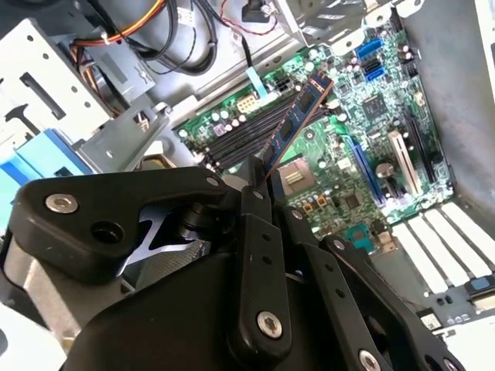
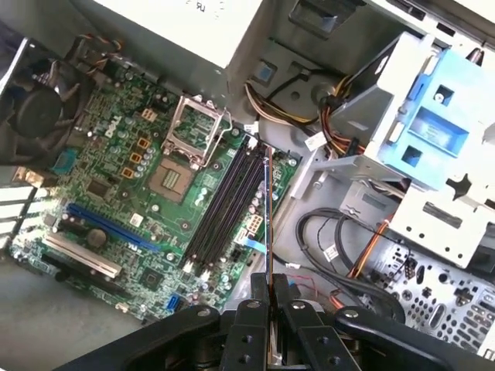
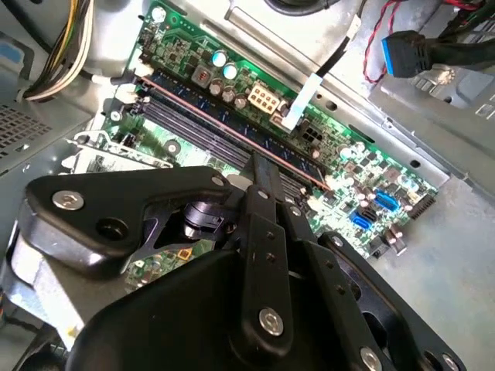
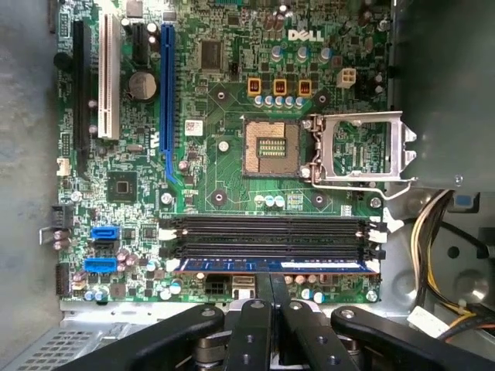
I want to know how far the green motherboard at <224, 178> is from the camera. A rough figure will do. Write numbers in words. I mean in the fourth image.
Two hundred twenty-nine millimetres.
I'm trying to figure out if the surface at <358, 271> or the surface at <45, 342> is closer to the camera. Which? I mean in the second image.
The surface at <45, 342>.
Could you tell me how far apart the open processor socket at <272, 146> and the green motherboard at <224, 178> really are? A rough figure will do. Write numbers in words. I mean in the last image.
Forty-three millimetres.
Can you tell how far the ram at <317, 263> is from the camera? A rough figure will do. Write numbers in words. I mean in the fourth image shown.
Two hundred eighteen millimetres.
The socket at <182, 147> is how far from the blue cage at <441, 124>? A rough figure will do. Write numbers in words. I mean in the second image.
Two hundred forty-one millimetres.
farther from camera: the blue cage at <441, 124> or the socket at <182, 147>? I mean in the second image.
The socket.
